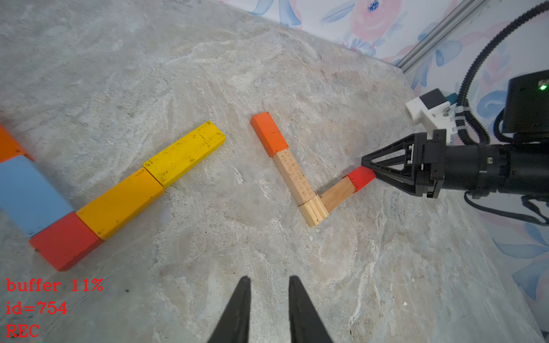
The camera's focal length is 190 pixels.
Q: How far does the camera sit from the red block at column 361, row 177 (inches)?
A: By my estimate, the red block at column 361, row 177 is 12.6 in from the camera.
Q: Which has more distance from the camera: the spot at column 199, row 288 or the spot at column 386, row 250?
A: Of the spot at column 386, row 250 and the spot at column 199, row 288, the camera is farther from the spot at column 386, row 250.
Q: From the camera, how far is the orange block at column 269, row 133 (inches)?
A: The distance between the lens and the orange block at column 269, row 133 is 10.7 in.
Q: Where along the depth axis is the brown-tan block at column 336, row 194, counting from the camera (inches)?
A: Along the camera's viewing axis, the brown-tan block at column 336, row 194 is 11.2 in out.
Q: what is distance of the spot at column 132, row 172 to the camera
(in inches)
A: Measured from the camera, the spot at column 132, row 172 is 7.8 in away.
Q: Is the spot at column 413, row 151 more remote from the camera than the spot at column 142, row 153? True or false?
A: True.
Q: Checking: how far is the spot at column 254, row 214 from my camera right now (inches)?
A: The scene depth at the spot at column 254, row 214 is 9.2 in.
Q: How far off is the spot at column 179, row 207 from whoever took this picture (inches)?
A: The spot at column 179, row 207 is at a depth of 8.0 in.
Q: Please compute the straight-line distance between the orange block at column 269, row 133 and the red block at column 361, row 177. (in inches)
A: The actual distance between the orange block at column 269, row 133 and the red block at column 361, row 177 is close to 6.7 in.
